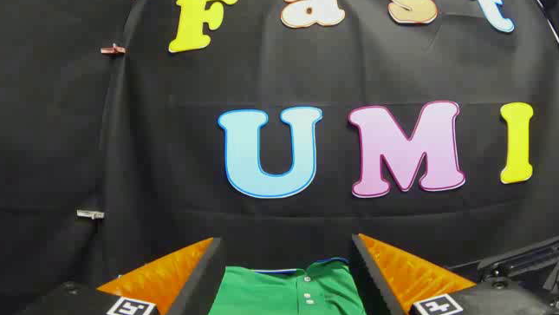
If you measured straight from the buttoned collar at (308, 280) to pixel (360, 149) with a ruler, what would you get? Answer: about 61.9 cm
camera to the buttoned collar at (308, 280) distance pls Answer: about 33.2 cm
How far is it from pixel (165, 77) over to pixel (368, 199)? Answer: about 88.3 cm
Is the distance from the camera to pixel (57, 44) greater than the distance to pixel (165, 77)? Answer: no
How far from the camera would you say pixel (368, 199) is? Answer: about 85.7 cm
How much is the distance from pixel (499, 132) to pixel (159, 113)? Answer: about 124.4 cm
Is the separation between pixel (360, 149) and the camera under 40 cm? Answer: no
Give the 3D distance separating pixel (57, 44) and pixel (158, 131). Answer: about 53.7 cm
